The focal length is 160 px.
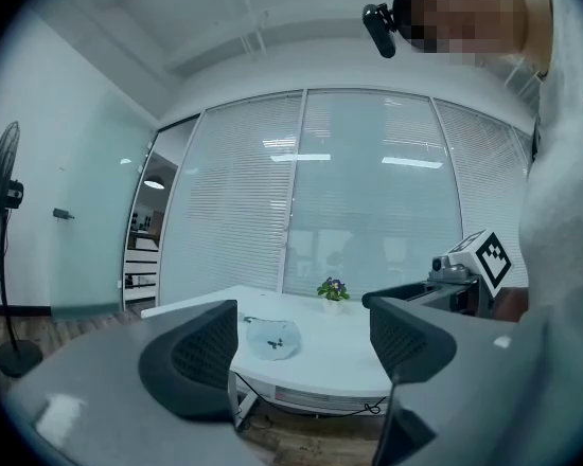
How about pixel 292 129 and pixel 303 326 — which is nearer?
pixel 303 326

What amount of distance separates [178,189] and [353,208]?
147.0 cm

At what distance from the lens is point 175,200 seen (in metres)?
1.272

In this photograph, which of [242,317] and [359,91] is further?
[359,91]

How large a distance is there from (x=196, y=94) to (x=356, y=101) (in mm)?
1992

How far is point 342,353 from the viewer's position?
0.347 metres

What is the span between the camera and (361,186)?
2.852 feet

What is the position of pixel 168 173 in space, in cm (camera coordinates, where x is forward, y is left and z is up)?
(297.0, 274.8, 126.0)

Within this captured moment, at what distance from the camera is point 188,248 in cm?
115.2

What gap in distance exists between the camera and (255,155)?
111.4cm

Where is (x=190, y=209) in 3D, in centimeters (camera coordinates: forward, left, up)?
(120.5, 83.0, 18.4)

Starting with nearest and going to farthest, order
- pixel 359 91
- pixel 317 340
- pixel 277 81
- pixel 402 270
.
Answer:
pixel 317 340 → pixel 402 270 → pixel 359 91 → pixel 277 81

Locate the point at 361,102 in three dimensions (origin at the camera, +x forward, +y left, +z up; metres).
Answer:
(0.947, -0.532, 1.032)

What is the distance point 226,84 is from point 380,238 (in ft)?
7.416

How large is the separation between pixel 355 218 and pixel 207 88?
7.738 ft

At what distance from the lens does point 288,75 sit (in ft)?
3.819

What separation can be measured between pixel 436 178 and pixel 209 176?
166.6 centimetres

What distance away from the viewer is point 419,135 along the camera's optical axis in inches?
31.56

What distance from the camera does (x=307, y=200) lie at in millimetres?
946

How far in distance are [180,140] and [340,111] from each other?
207.6 centimetres

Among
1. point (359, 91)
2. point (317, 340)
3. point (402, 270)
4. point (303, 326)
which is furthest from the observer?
point (359, 91)

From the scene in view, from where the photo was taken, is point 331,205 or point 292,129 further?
point 292,129

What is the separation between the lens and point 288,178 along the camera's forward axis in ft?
3.292
